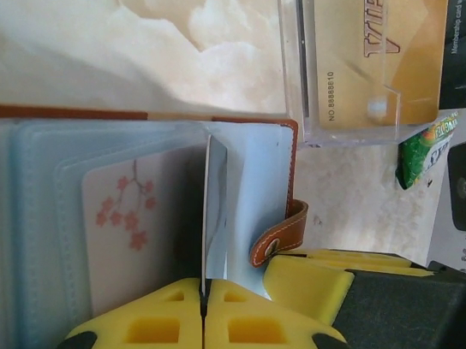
### How does the arm need to move the fingertips, in the gripper frame, to reach the blossom-printed card at (135,198)?
It needs 1.9 cm to the left, 2.6 cm up and 1.0 cm forward.

